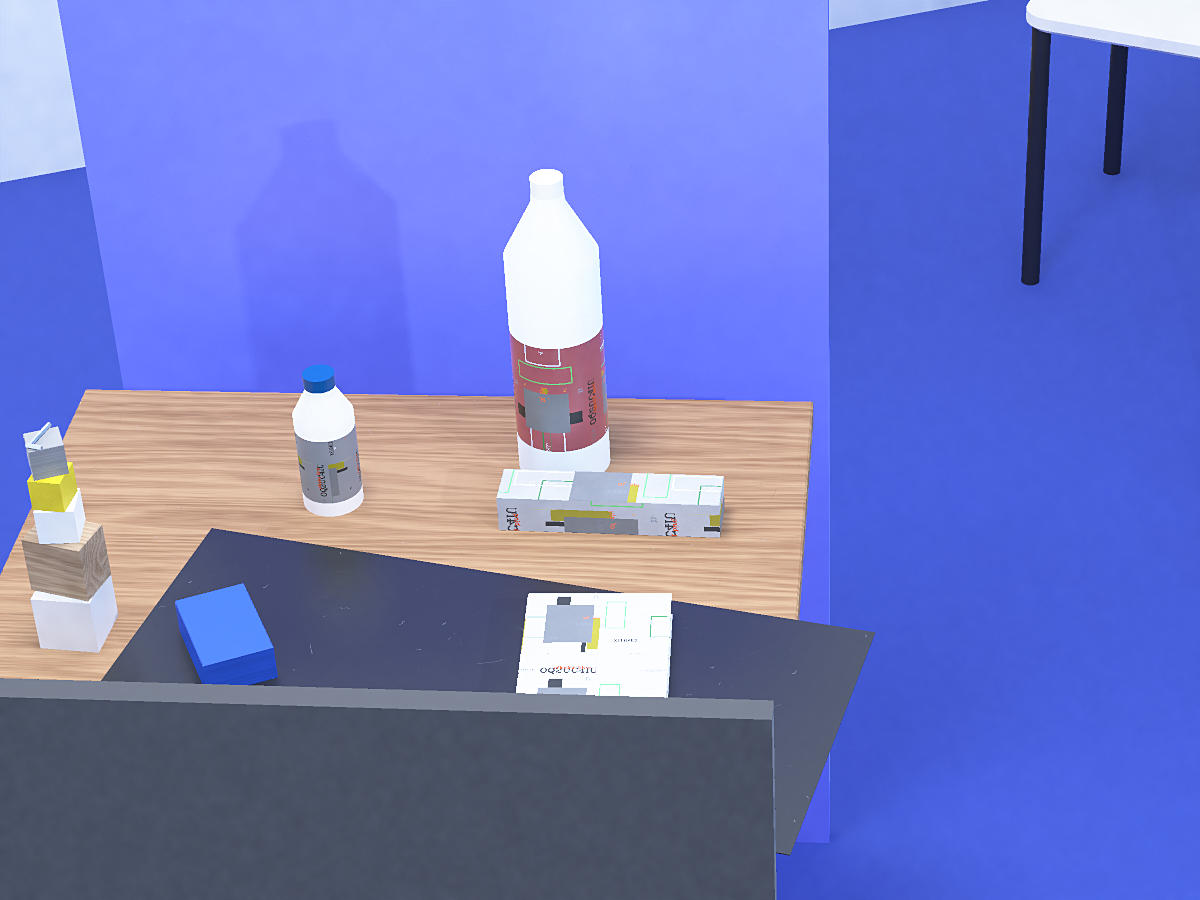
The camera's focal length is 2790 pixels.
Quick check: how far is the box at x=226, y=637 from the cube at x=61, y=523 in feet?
Approx. 0.6 ft.
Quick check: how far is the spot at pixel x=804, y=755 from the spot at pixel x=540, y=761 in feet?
Approx. 1.6 ft.
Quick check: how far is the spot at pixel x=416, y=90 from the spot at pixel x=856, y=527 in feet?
Approx. 4.1 ft.
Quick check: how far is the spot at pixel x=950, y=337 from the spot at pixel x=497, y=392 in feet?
Approx. 4.5 ft.
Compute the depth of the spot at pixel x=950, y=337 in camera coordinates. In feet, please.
Approx. 13.7 ft.
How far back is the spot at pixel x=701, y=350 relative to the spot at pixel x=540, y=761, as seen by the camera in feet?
Approx. 3.4 ft.
